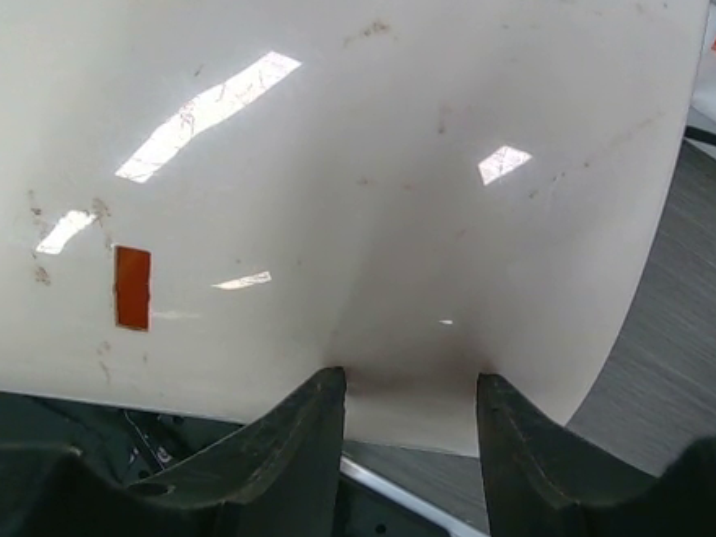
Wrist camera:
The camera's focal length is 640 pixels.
Input: Work out how far the point at x=664, y=241 is from the camera's viewpoint. No need to be exact.
Output: 39 cm
Input: Give me the depth of the point at x=339, y=358. No need to be exact.
Output: 15 cm
Input: Which has more distance from the camera: the point at x=632, y=392 or the point at x=586, y=331?
Output: the point at x=632, y=392
Input: Camera-to-point at x=365, y=235 range? No need to be exact.
Output: 13 cm
Input: what's the real distance the point at x=365, y=235 to the point at x=664, y=241
No need to be exact.
Output: 32 cm
Input: Judge whether the point at x=679, y=103 lies more than 7.8 cm away from the camera.
Output: yes
Input: From where this photo was taken, how far away is the point at x=85, y=87? No need to be exact.
Output: 12 cm
Input: Between the point at x=632, y=392 and the point at x=679, y=103, how far is it? No need to be exact.
Output: 34 cm
